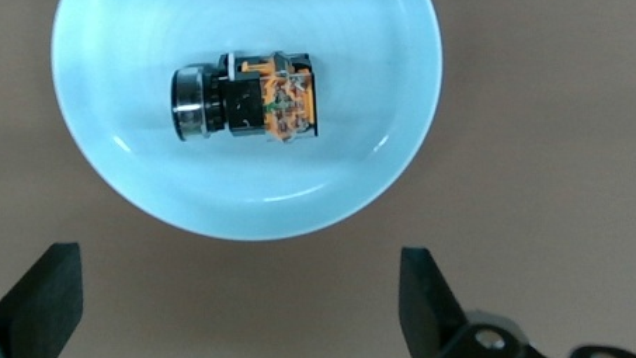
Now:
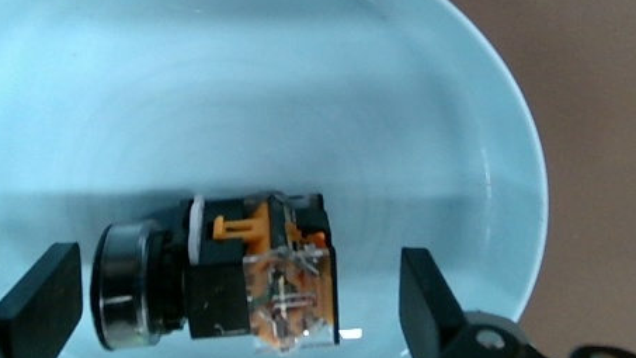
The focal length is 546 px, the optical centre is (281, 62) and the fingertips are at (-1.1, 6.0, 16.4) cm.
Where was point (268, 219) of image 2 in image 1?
[274, 62]
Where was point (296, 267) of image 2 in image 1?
[291, 84]
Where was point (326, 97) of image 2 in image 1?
out of view
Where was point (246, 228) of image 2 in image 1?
[261, 67]
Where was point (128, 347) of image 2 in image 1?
[194, 139]
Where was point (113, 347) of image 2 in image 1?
[185, 138]
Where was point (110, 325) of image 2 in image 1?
[183, 123]
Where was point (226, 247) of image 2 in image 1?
[249, 74]
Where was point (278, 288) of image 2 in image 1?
[280, 98]
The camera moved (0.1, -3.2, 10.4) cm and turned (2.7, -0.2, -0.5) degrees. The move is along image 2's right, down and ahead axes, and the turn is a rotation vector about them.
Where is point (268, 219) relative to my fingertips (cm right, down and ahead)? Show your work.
Same point in image 1: (274, 62)
Lens distortion: small
With the camera's turn undone = (274, 62) rotated by (-2.7, 0.2, 0.5) degrees = (276, 88)
Shift in y = 88 − 219 = -131 px
Pixels from centre = 88 − 62 = 26 px
Depth = (focal length × move down − pixels from centre × move ahead) ÷ shift = (546 × (-3.2) − 26 × 10.4) ÷ (-131) = (-1747.2 − 270.4) ÷ (-131) = -2017.6 ÷ (-131) = 15.4 cm
Right of the camera = (x − centre x) × depth ÷ focal length = (268 − 281) × 15.4 ÷ 546 = -0.4 cm
Down from the camera = (y − centre y) × depth ÷ focal length = (219 − 62) × 15.4 ÷ 546 = 4.4 cm
Offset = (right, down, depth) − fingertips = (-0.4, 4.4, 15.4) − (-1.1, 6.0, 16.4) = (0.7, -1.6, -1.0) cm
Between the fingers? maybe
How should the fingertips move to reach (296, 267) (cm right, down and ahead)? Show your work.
Same point in image 1: (291, 84)
Lens distortion: small
With the camera's turn undone = (291, 84) rotated by (-2.7, 0.2, 0.5) degrees = (293, 110)
Shift in y = 110 − 267 = -157 px
Pixels from centre = 110 − 62 = 48 px
Depth = (focal length × move down − pixels from centre × move ahead) ÷ shift = (546 × (-3.2) − 48 × 10.4) ÷ (-157) = (-1747.2 − 499.2) ÷ (-157) = -2246.4 ÷ (-157) = 14.3 cm
Right of the camera = (x − centre x) × depth ÷ focal length = (296 − 281) × 14.3 ÷ 546 = 0.4 cm
Down from the camera = (y − centre y) × depth ÷ focal length = (267 − 62) × 14.3 ÷ 546 = 5.4 cm
Offset = (right, down, depth) − fingertips = (0.4, 5.4, 14.3) − (-1.1, 6.0, 16.4) = (1.5, -0.6, -2.1) cm
Between the fingers? yes
